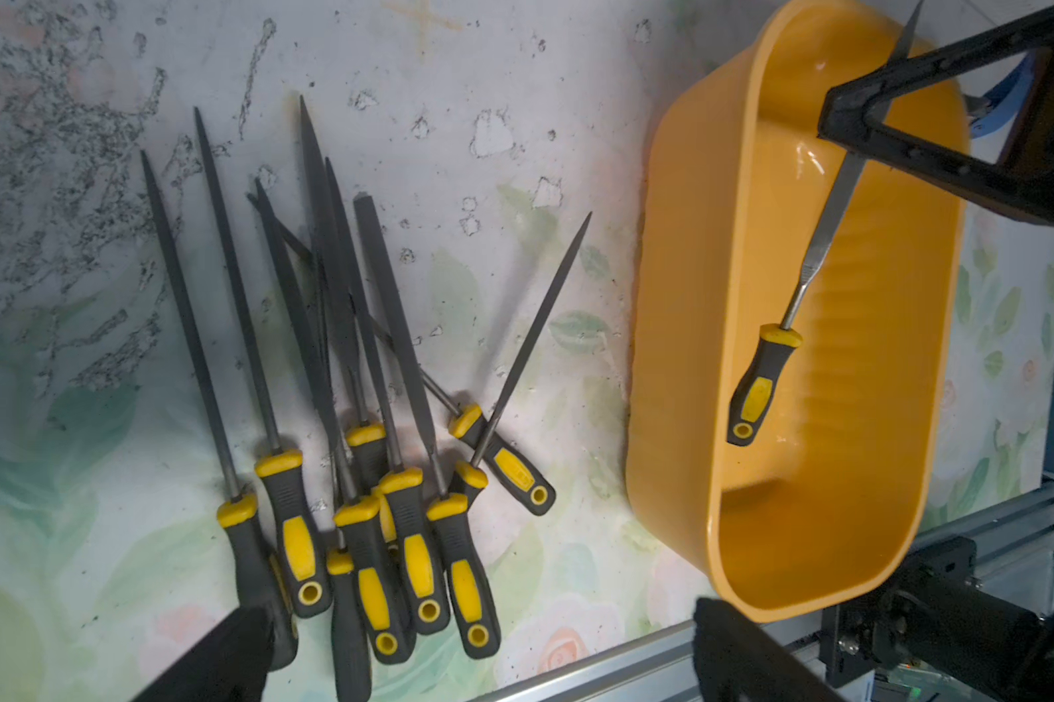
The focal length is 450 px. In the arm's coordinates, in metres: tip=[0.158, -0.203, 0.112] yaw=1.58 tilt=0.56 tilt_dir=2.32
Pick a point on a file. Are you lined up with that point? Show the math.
File: at (823, 241)
Spot straight below the gripper: (390, 463)
Error right in the image ≈ 0.188 m
Error up in the image ≈ 0.082 m
Image right, in the arm's axes = (cos(yaw), sin(yaw)) = (cos(1.58), sin(1.58)) = (-0.009, 1.000)
Image up, in the arm's axes = (-sin(yaw), cos(yaw)) = (-1.000, -0.009)
Move = error right · image right + error up · image up = 0.188 · (-0.009, 1.000) + 0.082 · (-1.000, -0.009) = (-0.084, 0.187) m
Target = tip + move = (0.158, -0.203) + (-0.084, 0.187) = (0.074, -0.016) m
Distance to move = √((-0.084)² + 0.187²) = 0.205 m
Lined up (within 0.02 m)? 0.205 ≥ 0.02, so no
